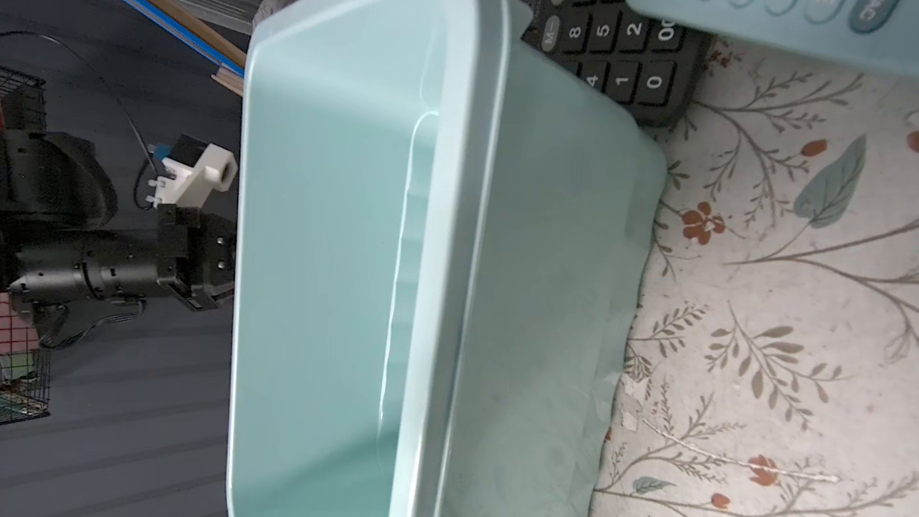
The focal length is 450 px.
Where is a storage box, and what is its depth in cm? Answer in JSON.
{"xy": [475, 189], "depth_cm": 11.3}
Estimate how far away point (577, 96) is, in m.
0.16
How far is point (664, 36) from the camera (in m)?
0.20
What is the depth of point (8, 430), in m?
0.58
